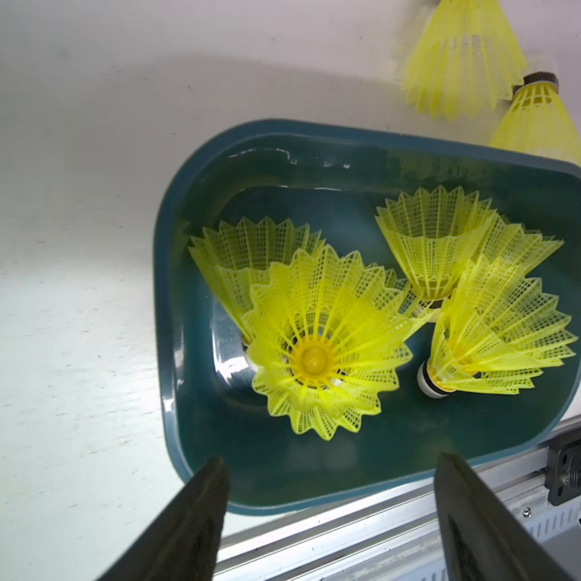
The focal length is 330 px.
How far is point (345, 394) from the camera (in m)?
0.144
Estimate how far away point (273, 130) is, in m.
0.121
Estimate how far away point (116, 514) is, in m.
0.194
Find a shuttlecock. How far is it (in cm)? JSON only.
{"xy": [330, 328], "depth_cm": 15.4}
